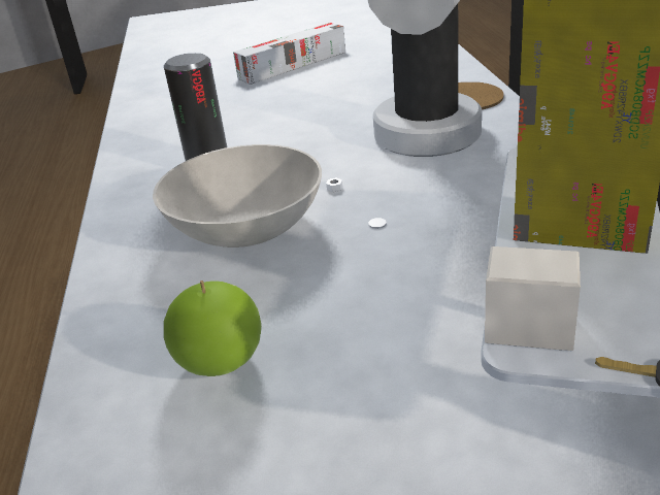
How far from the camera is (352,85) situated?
1.080m

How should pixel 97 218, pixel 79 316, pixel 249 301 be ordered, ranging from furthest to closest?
pixel 97 218 > pixel 79 316 > pixel 249 301

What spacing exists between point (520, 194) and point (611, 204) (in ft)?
0.195

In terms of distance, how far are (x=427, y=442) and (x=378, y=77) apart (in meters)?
0.726

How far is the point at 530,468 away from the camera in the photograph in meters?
0.457

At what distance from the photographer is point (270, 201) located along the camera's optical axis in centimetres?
78.2

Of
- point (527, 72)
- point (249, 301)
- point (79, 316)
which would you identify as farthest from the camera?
point (79, 316)

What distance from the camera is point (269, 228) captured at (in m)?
0.673

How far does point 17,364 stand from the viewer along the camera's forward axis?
67.49 inches

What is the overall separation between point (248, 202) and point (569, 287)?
1.519ft

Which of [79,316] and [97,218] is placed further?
[97,218]

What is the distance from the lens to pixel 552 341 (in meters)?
0.408

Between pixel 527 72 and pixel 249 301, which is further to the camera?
pixel 249 301

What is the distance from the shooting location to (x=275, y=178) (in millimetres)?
789

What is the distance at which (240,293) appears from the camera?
550 millimetres

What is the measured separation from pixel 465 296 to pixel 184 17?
113.0 cm

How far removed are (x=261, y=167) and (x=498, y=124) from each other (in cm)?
32.0

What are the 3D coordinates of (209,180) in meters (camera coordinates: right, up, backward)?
(-0.131, 0.073, -0.788)

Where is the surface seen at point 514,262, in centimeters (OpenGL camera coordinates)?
(10.5, -0.9, -40.6)

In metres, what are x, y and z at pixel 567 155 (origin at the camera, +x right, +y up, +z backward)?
(0.155, 0.060, -0.463)

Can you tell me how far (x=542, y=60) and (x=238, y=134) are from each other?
0.584m

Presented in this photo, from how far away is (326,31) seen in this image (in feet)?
3.852
